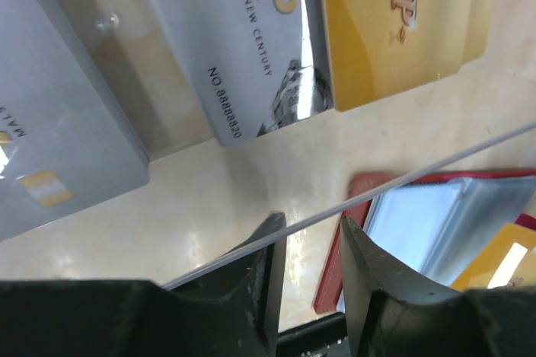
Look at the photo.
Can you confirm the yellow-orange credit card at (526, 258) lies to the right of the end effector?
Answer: yes
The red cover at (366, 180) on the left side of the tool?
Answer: no
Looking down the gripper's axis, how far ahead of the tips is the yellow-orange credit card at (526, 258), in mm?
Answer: 7
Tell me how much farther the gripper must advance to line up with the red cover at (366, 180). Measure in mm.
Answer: 28
